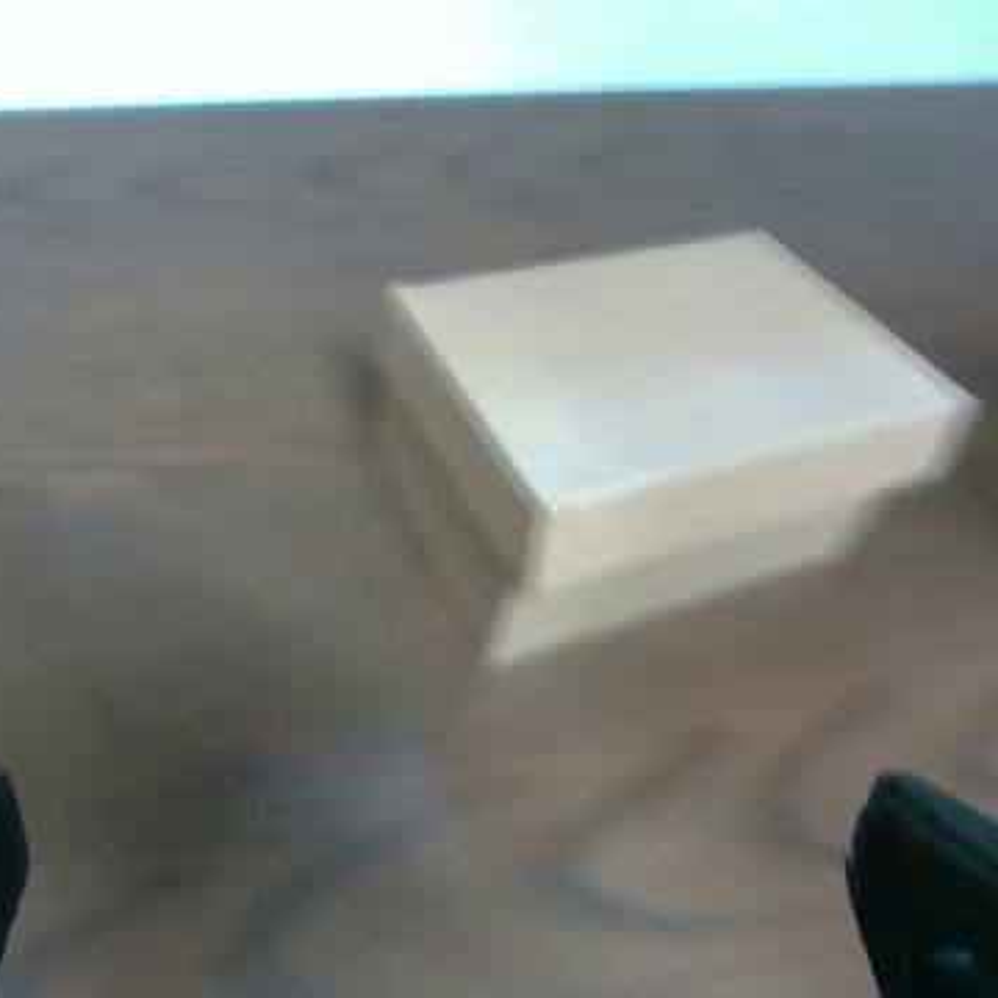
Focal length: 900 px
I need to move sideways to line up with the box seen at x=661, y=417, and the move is 8.3 cm right.
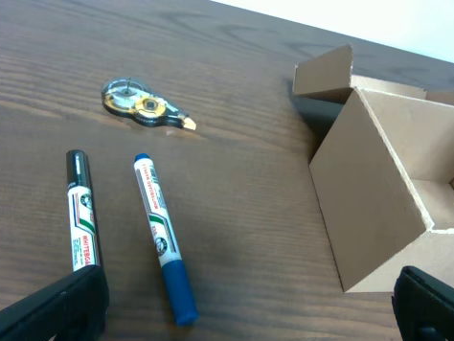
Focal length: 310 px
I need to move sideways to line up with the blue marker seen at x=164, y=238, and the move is 5.8 cm left.
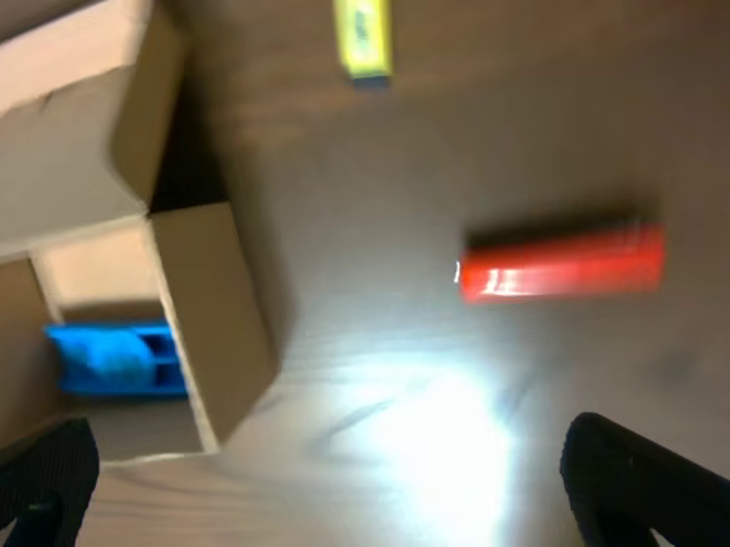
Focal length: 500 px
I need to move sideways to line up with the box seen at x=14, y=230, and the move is 17.7 cm left.
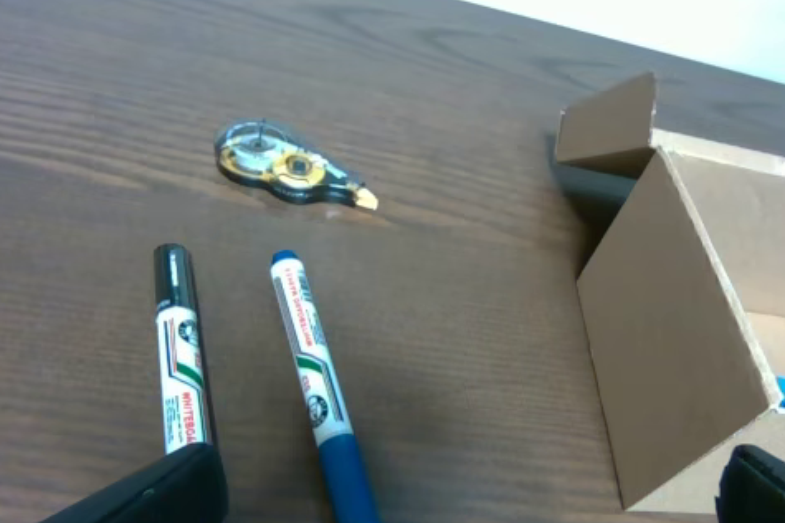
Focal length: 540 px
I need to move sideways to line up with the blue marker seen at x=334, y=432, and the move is 5.1 cm left.
